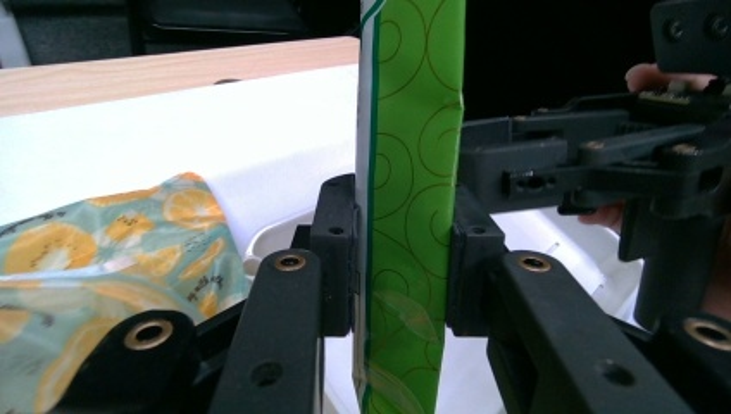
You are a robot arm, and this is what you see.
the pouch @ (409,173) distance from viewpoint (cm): 8.5
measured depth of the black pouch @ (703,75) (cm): Not in view
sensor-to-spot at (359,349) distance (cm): 9.6
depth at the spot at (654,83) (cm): 18.0
